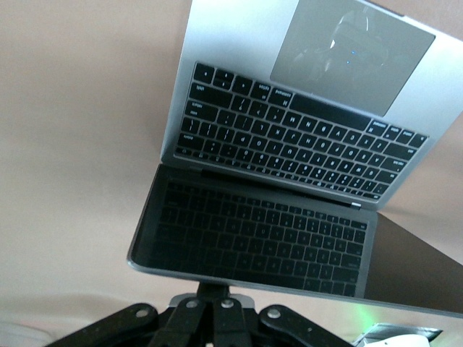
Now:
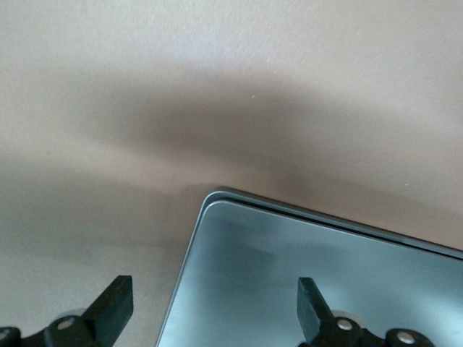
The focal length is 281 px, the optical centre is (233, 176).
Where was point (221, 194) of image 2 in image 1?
out of view
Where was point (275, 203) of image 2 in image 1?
out of view
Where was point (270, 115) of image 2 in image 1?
out of view
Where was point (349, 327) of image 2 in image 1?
on the gripper
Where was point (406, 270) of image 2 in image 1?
[356, 27]
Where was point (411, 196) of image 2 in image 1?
out of view
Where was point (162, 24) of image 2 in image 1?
out of view
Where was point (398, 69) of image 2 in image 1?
out of view
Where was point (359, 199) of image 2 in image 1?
out of view
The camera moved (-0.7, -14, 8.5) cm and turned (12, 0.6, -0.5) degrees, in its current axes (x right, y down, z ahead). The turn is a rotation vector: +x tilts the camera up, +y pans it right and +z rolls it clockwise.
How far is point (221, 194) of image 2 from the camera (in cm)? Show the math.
Same point in image 1: out of view, so can't triangulate
Depth ≈ 15.3 cm
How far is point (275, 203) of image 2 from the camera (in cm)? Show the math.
Same point in image 1: out of view, so can't triangulate
Depth ≈ 16.1 cm
